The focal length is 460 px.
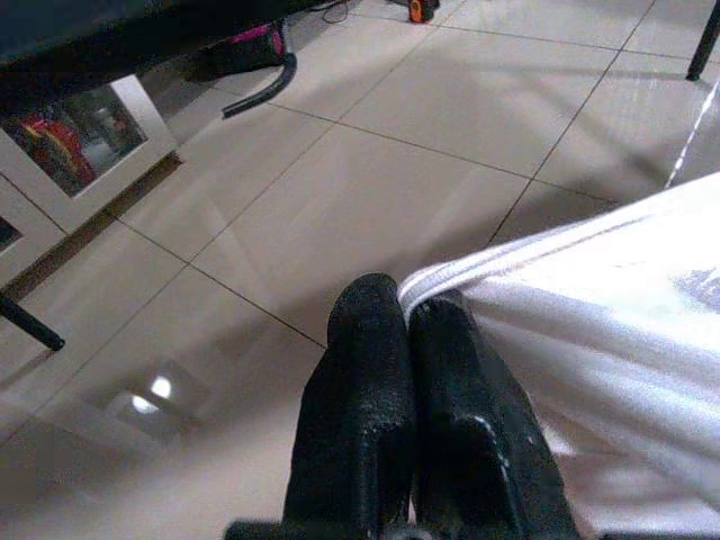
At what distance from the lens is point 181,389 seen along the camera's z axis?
0.89 m

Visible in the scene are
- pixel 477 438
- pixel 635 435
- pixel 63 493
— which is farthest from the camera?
pixel 63 493

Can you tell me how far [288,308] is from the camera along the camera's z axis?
0.95 m

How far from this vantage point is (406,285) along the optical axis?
83 mm

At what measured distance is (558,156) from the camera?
105.0 cm

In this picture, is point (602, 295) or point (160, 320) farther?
point (160, 320)

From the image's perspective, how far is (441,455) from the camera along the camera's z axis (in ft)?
0.20

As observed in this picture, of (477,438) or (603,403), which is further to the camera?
(603,403)

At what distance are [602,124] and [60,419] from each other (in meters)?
1.36

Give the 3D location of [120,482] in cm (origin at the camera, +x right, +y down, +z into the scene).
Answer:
(-44.7, 38.8, 82.7)

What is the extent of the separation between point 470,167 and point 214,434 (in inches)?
31.81

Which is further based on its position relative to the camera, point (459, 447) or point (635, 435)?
point (635, 435)

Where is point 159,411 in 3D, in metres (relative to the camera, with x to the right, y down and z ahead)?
(-0.399, 0.273, 0.877)

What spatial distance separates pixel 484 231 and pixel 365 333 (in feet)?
3.05

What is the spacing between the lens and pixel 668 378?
0.265 ft

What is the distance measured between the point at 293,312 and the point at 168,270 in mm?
365

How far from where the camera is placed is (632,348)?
8.4 centimetres

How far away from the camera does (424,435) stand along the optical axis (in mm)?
62

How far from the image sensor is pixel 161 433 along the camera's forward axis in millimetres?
854

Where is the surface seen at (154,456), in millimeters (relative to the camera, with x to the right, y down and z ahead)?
(-390, 345, 837)

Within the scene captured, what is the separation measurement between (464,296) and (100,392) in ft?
3.41

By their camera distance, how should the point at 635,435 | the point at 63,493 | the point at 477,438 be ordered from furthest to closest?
the point at 63,493 > the point at 635,435 > the point at 477,438
